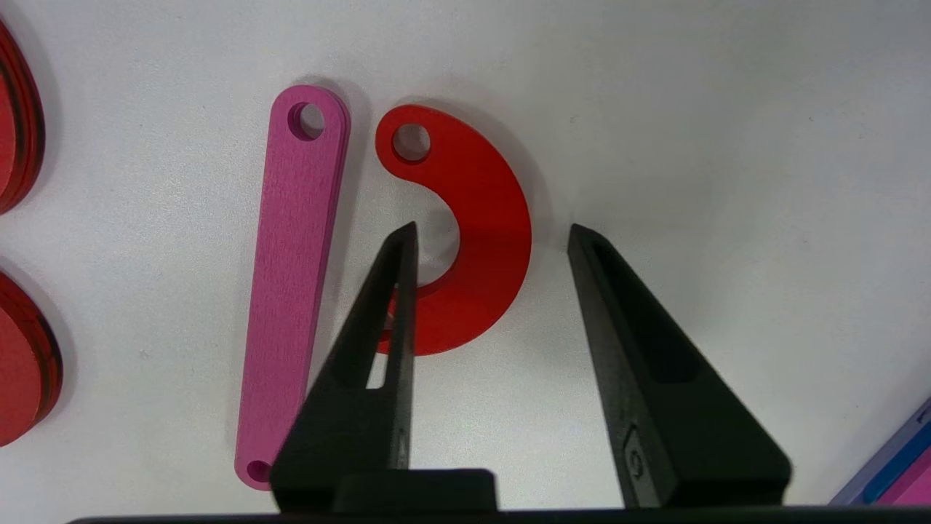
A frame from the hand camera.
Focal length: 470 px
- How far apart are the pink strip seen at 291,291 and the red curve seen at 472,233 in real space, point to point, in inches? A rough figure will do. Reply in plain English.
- The 3D distance between the pink strip and the red curve comes to 2 inches.
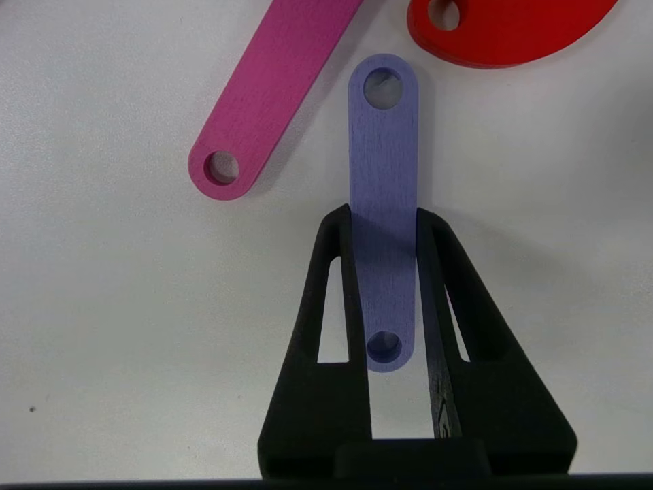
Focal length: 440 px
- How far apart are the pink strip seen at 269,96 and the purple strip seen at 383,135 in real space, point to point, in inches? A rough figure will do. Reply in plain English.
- The 3D distance between the pink strip seen at 269,96 and the purple strip seen at 383,135 comes to 1 inch.
